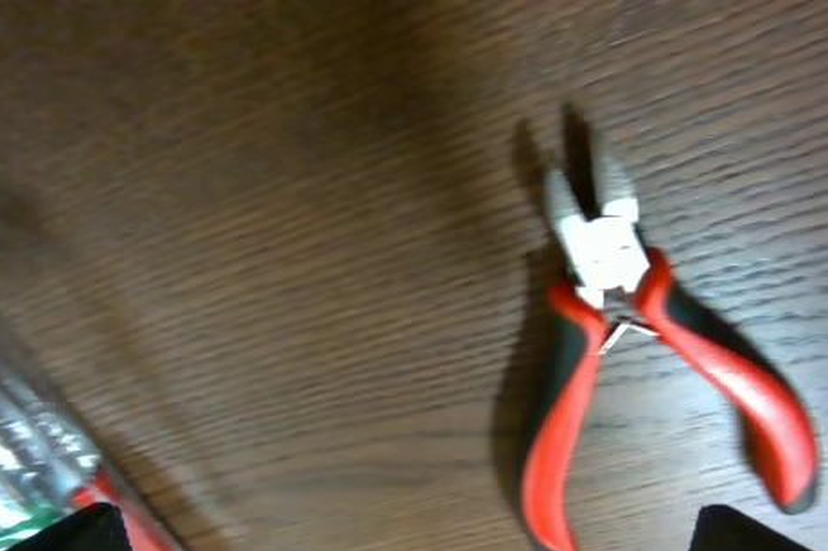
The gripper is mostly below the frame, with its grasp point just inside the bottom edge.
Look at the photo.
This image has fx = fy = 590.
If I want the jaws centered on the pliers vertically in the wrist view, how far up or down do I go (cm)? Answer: 3.2 up
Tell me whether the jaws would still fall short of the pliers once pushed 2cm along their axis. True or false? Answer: True
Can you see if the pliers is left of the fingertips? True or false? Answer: False
